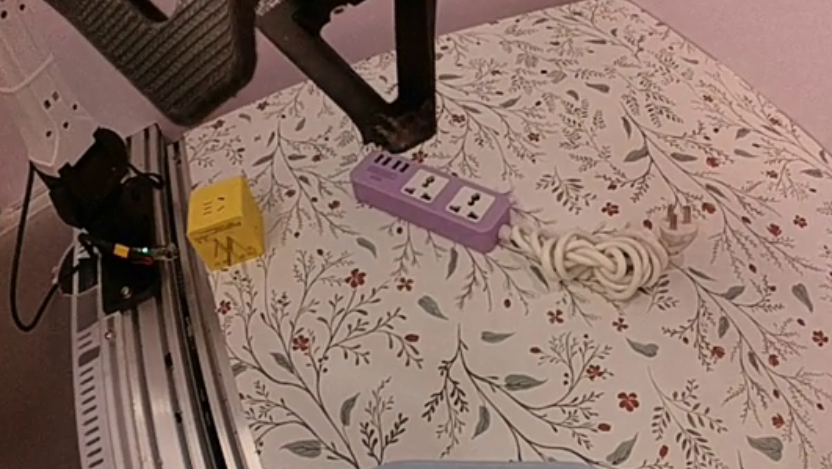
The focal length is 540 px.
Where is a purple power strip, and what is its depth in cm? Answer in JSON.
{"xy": [455, 207], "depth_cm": 47.1}
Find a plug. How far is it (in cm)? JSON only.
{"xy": [679, 231], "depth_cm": 43.2}
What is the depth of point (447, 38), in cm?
69.3
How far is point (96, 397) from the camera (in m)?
0.409
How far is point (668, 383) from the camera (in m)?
0.405
